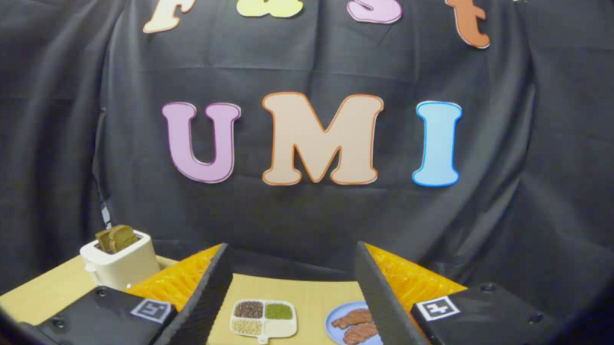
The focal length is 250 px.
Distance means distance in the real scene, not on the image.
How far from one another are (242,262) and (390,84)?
843 millimetres

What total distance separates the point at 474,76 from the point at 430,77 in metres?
0.169

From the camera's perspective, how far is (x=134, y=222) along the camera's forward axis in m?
0.901

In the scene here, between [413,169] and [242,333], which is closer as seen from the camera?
[242,333]

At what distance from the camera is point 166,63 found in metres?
0.728

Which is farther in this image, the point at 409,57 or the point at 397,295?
the point at 409,57

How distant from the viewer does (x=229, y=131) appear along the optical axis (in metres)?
0.747

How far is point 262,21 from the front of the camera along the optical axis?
65.6 cm

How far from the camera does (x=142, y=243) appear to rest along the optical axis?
1.774ft

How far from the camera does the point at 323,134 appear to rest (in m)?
0.703

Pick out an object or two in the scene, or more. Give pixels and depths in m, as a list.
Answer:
- white toaster [118,259]: 0.435 m
- blue plate [336,335]: 0.432 m

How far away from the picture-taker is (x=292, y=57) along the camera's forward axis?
672 millimetres

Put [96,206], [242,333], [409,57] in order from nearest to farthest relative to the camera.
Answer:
[242,333] → [409,57] → [96,206]

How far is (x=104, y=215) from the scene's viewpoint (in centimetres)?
90.0

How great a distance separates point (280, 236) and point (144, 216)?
601 millimetres

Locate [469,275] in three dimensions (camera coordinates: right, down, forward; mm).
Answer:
(591, 449, 697)

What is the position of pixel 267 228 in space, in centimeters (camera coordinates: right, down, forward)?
(-13.1, 21.5, 80.4)

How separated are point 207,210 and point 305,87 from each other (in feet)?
1.894
